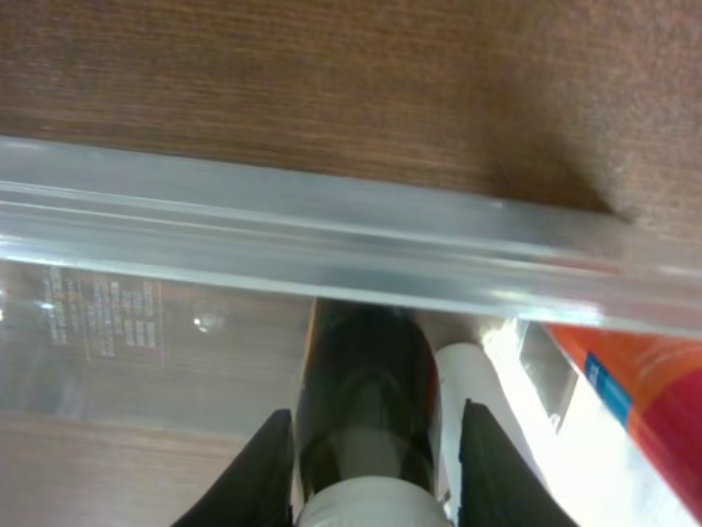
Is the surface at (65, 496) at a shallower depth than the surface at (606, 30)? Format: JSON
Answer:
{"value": false}
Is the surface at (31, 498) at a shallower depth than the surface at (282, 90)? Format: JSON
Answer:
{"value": false}
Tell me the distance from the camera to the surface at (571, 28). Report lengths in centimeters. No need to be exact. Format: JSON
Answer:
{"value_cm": 14}
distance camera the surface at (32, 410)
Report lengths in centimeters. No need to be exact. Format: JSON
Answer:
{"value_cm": 20}
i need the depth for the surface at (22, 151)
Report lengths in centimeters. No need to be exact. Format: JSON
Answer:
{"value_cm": 16}
